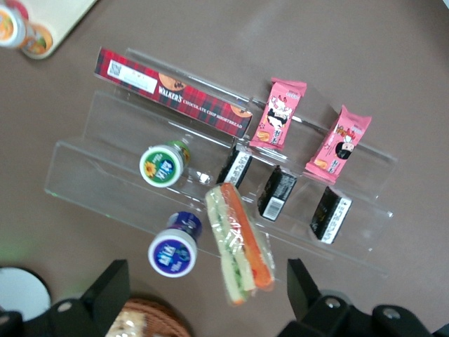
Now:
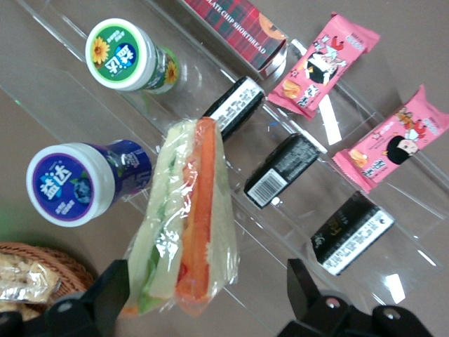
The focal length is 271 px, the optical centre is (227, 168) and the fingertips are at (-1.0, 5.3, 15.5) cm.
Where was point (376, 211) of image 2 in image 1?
[340, 199]
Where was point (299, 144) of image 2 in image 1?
[283, 178]
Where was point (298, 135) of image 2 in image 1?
[280, 171]
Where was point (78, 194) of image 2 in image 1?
[181, 257]
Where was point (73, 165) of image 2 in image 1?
[174, 243]
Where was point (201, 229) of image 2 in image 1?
[254, 249]
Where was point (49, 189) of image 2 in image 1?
[165, 260]
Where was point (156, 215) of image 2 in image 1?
[226, 250]
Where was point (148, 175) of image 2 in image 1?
[201, 228]
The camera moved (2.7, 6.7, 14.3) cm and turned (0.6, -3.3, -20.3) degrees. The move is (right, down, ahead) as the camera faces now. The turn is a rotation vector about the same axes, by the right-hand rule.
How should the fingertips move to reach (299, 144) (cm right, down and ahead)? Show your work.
Same point in image 1: (283, 178)
Lens distortion: small
With the camera's turn undone = (283, 178) rotated by (-0.6, 3.3, 20.3) degrees = (292, 203)
Shift in y = 203 − 144 = 59 px
Pixels from centre = 203 − 168 = 35 px
Depth = (focal length × move down − pixels from centre × move ahead) / shift = (271 × 6.7 − 35 × 14.3) / 59 = (1815.7 − 500.5) / 59 = 1315.2 / 59 = 22.3 cm
Right of the camera = (x − centre x) × depth / focal length = (299 − 227) × 22.3 / 271 = 5.9 cm
Down from the camera = (y − centre y) × depth / focal length = (144 − 168) × 22.3 / 271 = -2.0 cm
From the fingertips = (right, down, depth) − fingertips = (5.9, -2.0, 22.3) − (-1.0, 5.3, 15.5) = (6.9, -7.3, 6.8) cm
Between the fingers? no
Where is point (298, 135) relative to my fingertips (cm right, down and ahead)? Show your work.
Same point in image 1: (280, 171)
Lens distortion: small
With the camera's turn undone = (280, 171) rotated by (-0.6, 3.3, 20.3) degrees = (291, 195)
Shift in y = 195 − 135 = 60 px
Pixels from centre = 195 − 168 = 27 px
Depth = (focal length × move down − pixels from centre × move ahead) / shift = (271 × 6.7 − 27 × 14.3) / 60 = (1815.7 − 386.1) / 60 = 1429.6 / 60 = 23.8 cm
Right of the camera = (x − centre x) × depth / focal length = (298 − 227) × 23.8 / 271 = 6.2 cm
Down from the camera = (y − centre y) × depth / focal length = (135 − 168) × 23.8 / 271 = -2.9 cm
From the fingertips = (right, down, depth) − fingertips = (6.2, -2.9, 23.8) − (-1.0, 5.3, 15.5) = (7.2, -8.2, 8.3) cm
Between the fingers? no
